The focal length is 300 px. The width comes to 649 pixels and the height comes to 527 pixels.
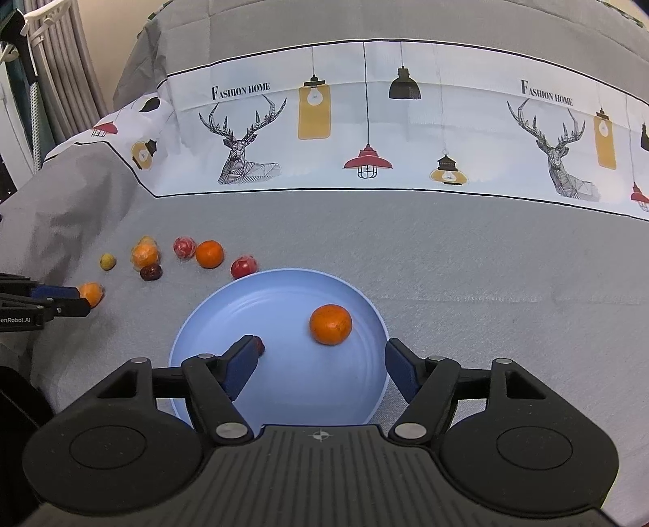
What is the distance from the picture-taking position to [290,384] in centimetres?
25.1

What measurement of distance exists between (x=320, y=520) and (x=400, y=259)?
330mm

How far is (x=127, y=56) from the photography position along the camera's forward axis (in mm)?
652

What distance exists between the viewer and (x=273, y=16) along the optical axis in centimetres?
43.9

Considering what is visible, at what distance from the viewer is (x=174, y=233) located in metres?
0.441

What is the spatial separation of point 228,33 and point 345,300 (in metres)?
0.591

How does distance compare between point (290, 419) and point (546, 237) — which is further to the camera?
point (546, 237)

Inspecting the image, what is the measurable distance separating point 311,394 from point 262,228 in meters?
0.254

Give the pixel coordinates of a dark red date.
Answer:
(259, 345)

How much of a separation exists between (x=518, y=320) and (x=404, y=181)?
283 mm

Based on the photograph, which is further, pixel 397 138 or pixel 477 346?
pixel 397 138

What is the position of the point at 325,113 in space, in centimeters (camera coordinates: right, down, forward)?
(0.6, -29.3, 50.8)

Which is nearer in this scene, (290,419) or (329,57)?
(290,419)

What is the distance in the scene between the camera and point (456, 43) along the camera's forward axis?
401mm

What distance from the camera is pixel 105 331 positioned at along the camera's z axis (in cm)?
31.3

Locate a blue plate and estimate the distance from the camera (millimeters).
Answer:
(283, 389), 249 millimeters

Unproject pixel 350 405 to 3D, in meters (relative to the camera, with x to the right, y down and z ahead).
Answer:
(0.023, 0.108, 0.229)

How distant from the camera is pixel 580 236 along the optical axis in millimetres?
332

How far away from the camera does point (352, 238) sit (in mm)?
384
